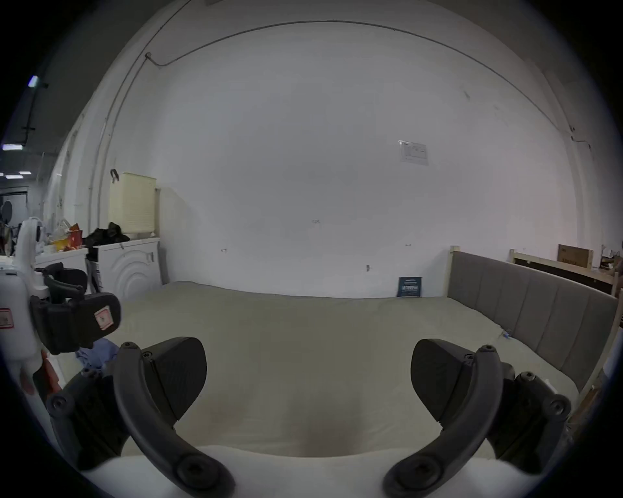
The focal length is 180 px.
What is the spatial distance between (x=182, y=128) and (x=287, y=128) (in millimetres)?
1015

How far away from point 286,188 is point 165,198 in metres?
1.085

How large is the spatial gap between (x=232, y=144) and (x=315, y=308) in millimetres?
1238

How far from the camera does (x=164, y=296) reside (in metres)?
0.887

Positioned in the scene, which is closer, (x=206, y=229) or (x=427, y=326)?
(x=427, y=326)

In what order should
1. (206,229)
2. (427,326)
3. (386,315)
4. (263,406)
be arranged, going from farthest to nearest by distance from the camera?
(206,229), (386,315), (427,326), (263,406)

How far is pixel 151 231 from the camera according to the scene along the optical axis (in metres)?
1.130

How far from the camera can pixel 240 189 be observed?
3.770 feet

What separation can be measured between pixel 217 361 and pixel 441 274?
4.523 feet

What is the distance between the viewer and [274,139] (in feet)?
3.589

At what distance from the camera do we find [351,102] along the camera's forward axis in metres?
1.016

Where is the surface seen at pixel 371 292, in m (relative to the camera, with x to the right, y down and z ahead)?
(0.387, 0.280, 1.146)

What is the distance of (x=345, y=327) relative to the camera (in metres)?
0.736

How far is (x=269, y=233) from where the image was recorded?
3.811 ft

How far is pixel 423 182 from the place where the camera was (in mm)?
1044

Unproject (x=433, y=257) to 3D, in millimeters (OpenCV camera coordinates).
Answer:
(836, 54, 1089)

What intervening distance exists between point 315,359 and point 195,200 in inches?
52.14

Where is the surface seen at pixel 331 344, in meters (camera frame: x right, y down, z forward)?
(0.073, 0.348, 0.617)

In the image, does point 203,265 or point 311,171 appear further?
point 203,265

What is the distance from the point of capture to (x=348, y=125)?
1043 mm

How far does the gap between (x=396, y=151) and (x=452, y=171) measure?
1.557 feet

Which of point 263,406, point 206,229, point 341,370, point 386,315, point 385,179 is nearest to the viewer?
point 263,406

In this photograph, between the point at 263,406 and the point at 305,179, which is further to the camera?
the point at 305,179
